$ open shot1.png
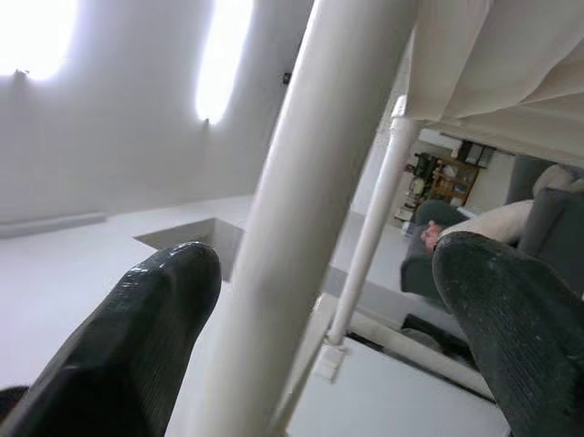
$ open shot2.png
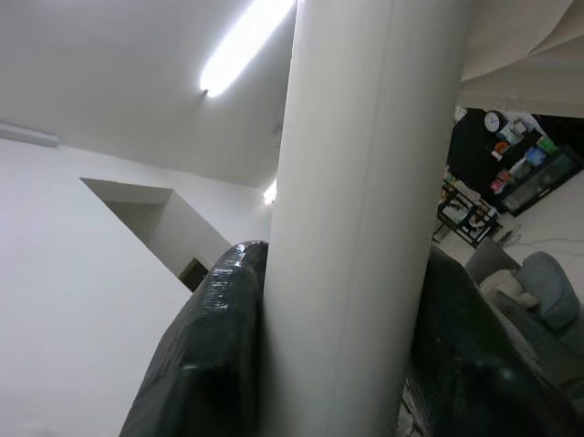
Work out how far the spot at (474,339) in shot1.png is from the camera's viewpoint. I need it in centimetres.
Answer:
about 8.4 cm
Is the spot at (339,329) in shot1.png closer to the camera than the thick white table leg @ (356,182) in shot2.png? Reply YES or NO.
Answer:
NO
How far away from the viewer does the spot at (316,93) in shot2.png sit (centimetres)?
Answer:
about 6.4 cm
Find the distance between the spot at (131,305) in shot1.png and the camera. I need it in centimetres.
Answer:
about 6.5 cm
